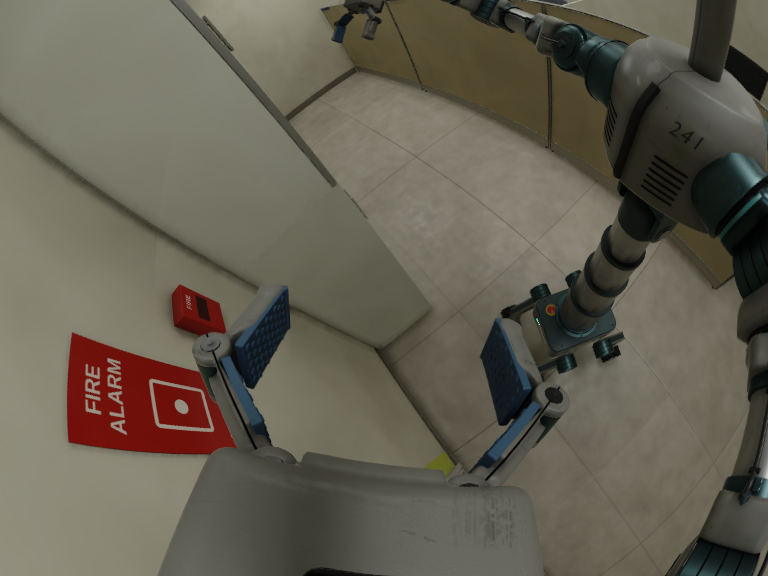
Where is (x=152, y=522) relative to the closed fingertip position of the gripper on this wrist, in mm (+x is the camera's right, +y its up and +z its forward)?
(-250, -235, 31)

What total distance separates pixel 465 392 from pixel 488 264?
2.426ft

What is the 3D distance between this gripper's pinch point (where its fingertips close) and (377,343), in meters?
1.498

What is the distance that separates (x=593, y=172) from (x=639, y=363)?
1241mm

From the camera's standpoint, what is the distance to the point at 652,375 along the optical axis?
1019 millimetres

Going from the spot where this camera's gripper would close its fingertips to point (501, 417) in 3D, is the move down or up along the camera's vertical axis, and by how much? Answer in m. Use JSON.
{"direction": "down", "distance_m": 0.035}

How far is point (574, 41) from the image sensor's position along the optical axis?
28.7 cm

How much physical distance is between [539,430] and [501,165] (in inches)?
84.54

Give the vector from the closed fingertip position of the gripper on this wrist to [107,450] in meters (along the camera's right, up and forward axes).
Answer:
(-0.308, -0.163, 0.045)

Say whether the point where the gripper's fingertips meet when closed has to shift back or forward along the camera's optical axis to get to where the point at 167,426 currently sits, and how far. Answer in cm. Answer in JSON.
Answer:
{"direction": "forward", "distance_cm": 14.7}

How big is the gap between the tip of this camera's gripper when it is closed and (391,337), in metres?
1.537

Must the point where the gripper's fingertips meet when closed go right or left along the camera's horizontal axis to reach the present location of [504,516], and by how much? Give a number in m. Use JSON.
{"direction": "right", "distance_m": 0.021}

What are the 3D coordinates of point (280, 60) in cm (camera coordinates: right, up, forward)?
(-130.3, 286.5, 272.8)

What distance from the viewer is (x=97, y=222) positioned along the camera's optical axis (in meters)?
0.353

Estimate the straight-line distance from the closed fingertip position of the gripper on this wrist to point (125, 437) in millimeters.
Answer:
352

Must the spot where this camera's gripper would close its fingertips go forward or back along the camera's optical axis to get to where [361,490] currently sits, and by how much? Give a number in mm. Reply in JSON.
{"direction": "back", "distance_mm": 90}

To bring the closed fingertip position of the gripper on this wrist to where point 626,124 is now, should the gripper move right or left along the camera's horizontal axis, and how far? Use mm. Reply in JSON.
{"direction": "right", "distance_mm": 310}

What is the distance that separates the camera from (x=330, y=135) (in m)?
2.809

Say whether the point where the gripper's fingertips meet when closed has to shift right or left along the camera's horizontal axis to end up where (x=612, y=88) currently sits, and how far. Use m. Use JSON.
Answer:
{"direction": "right", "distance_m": 0.330}

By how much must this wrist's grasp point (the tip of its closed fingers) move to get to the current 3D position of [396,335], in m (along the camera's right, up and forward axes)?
(0.070, -0.258, 1.531)
